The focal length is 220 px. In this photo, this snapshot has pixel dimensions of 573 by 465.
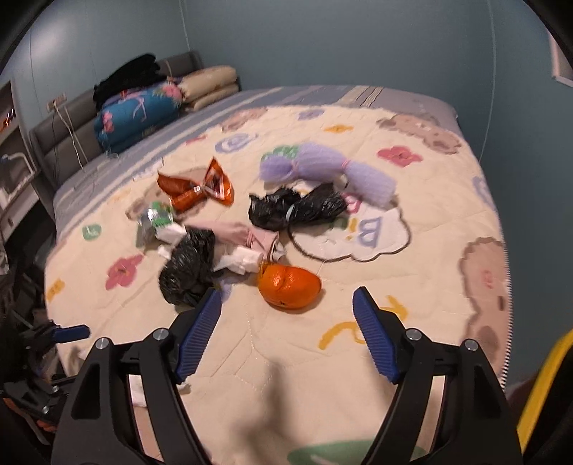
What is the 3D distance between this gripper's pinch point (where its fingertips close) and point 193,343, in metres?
0.068

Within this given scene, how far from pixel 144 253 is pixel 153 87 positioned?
1.443m

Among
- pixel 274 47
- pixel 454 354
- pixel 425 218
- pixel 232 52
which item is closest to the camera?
pixel 454 354

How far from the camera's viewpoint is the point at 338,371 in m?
0.148

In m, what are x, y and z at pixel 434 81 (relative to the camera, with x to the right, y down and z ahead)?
(0.954, -0.980, 0.927)

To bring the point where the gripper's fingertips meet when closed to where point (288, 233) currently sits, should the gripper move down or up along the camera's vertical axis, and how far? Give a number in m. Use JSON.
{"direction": "up", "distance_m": 0.035}

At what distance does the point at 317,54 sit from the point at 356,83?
14.59 inches

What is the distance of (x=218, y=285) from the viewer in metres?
0.236

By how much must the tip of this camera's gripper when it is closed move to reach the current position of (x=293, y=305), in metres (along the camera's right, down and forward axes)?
(0.004, 0.031, 0.067)

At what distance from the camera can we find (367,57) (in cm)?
107.5

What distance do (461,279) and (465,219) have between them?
107 millimetres

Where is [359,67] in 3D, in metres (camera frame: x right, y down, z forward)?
(0.498, -1.157, 1.159)

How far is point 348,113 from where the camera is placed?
0.535m

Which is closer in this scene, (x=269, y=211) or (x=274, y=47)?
(x=269, y=211)

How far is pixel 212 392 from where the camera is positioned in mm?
145

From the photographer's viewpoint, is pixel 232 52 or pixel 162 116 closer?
pixel 162 116

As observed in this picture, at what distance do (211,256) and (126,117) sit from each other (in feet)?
4.430

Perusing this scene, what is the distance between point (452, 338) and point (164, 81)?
184.2 cm

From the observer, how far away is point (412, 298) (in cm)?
17.9

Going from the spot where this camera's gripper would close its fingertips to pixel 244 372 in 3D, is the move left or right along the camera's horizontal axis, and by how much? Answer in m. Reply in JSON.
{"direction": "left", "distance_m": 0.038}

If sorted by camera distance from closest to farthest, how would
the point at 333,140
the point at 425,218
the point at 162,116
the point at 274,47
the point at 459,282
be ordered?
the point at 459,282, the point at 425,218, the point at 333,140, the point at 162,116, the point at 274,47

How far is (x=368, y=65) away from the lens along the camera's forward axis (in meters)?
1.118

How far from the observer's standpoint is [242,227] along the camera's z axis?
257mm

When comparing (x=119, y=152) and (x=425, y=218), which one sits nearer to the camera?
(x=425, y=218)

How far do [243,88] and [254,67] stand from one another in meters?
0.261

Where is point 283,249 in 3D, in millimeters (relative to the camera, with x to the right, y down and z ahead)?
(-4, 19, 236)

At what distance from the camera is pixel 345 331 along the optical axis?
173mm
